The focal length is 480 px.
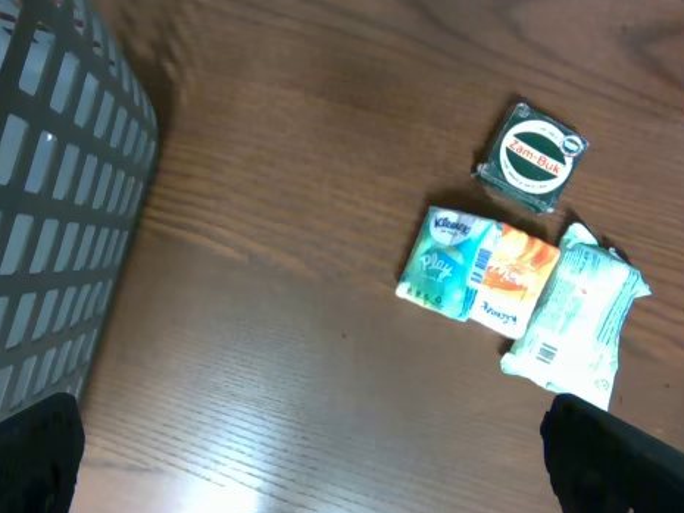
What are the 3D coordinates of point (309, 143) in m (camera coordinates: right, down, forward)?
(-0.027, -0.091, 0.385)

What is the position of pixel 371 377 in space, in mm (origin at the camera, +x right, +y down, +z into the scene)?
(23, 95, 382)

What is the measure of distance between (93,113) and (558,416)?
0.25 metres

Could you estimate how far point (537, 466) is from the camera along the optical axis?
1.269ft

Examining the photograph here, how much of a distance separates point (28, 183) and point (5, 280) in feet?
0.14

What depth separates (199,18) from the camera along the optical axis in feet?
1.26

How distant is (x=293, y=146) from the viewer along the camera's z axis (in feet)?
1.26

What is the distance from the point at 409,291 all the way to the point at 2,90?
27.9 cm

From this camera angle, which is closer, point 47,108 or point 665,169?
point 47,108

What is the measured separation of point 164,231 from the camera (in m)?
0.38

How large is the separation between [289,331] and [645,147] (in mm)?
322

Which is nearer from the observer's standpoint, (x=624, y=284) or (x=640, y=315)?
(x=624, y=284)

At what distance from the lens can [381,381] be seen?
38.2 cm

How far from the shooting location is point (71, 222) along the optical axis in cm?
24.8

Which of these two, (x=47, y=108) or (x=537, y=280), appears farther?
(x=537, y=280)

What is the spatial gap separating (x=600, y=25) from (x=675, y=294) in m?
0.23

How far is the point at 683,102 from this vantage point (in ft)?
1.32

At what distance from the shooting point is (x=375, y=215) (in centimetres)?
38.6

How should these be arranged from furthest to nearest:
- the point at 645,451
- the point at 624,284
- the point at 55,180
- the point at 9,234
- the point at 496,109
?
1. the point at 496,109
2. the point at 624,284
3. the point at 55,180
4. the point at 9,234
5. the point at 645,451

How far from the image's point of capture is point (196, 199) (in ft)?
1.24

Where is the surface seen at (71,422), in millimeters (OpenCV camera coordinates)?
(-55, 34, 92)

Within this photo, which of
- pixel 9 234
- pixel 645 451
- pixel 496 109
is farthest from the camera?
pixel 496 109

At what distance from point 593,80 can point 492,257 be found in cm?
17.8
